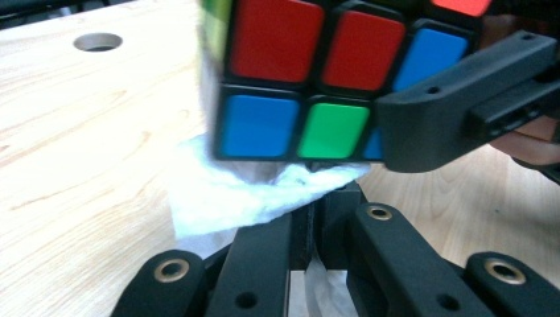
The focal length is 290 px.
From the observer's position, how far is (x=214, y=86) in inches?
2.03

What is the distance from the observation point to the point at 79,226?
172 mm

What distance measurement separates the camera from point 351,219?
86 millimetres

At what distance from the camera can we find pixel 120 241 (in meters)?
0.169

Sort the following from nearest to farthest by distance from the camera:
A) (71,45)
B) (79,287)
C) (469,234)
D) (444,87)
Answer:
1. (444,87)
2. (79,287)
3. (469,234)
4. (71,45)

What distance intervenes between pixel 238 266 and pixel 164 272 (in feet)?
0.061

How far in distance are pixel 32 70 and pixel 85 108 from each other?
86mm

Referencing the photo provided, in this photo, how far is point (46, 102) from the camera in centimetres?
24.5

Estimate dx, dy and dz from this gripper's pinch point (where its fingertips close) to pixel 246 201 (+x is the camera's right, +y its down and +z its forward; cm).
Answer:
(-2.0, 0.5, -2.8)

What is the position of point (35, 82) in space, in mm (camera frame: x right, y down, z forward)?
(-225, -70, 262)

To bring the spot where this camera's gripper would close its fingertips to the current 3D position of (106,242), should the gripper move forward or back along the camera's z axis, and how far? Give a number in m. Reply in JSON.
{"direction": "forward", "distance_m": 0.054}

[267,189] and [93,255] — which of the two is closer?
[267,189]

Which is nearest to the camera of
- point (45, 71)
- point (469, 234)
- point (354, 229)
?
point (354, 229)

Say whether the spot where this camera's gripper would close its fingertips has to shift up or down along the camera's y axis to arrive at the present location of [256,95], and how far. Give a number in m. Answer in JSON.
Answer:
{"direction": "up", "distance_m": 0.019}

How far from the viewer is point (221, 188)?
3.53 inches

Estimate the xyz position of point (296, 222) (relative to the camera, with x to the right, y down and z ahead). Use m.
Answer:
(0.005, 0.021, 0.094)

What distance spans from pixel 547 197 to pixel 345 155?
27.5 centimetres

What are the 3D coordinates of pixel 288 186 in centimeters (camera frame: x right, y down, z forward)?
(0.3, 0.9, 9.1)

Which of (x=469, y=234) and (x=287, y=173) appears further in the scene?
(x=469, y=234)

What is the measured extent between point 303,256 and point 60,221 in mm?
161

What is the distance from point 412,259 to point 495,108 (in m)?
0.036

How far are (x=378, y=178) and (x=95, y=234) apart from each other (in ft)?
0.661

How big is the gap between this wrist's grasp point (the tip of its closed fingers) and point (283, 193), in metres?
0.027

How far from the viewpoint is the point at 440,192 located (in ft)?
0.753

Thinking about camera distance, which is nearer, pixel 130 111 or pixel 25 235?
pixel 25 235

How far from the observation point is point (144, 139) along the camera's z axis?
22.9 cm

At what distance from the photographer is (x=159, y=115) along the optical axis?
9.90 inches
